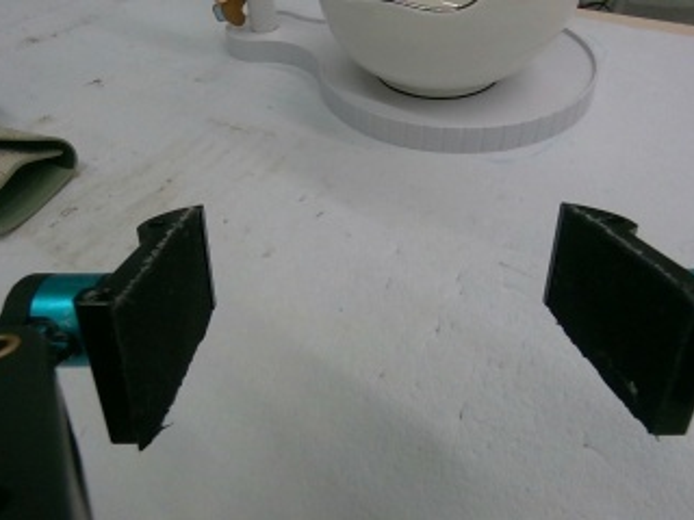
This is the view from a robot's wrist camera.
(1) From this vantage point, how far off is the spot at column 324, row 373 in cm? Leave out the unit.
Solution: 16.3
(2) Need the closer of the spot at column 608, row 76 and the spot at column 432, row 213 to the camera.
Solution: spot at column 432, row 213
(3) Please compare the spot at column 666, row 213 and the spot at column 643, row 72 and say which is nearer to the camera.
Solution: spot at column 666, row 213
